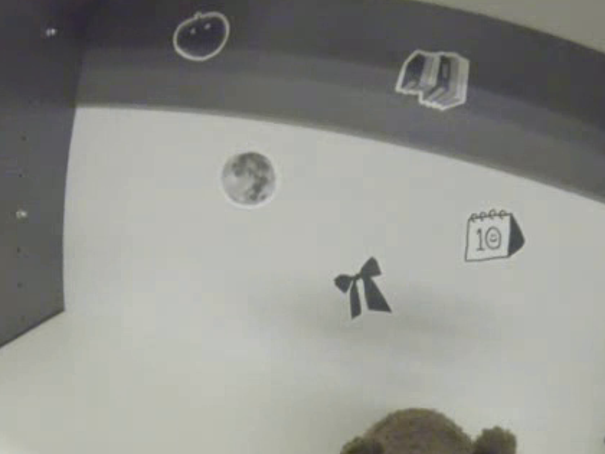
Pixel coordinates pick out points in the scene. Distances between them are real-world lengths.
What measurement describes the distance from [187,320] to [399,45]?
0.273 metres

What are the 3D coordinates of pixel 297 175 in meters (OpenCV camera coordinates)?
(-0.004, -0.040, 0.307)

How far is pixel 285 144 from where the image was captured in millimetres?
305

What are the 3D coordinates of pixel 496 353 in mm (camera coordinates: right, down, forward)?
(138, 97, 294)

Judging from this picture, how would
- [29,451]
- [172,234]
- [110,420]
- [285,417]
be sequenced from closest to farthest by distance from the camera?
[29,451], [110,420], [285,417], [172,234]

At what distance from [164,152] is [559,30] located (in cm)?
28.7

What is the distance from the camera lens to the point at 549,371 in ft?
0.935

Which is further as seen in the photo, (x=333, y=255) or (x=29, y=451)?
(x=333, y=255)

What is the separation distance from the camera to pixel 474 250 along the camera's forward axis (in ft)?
0.941

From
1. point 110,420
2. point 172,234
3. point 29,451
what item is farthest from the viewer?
point 172,234

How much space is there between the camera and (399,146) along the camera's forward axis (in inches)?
11.33

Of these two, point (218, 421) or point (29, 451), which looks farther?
point (218, 421)

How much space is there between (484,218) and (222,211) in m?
0.177

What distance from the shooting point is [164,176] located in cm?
32.9

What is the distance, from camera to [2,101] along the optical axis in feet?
0.827

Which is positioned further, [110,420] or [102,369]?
[102,369]

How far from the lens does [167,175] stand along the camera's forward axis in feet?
1.077

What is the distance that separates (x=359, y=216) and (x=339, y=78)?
0.106 meters

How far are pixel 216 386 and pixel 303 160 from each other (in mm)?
192

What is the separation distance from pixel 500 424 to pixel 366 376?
11.7cm

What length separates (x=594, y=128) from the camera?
0.830 feet

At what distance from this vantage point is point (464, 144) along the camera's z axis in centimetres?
27.8

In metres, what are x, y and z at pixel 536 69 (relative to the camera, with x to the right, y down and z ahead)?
(0.143, -0.126, 0.257)
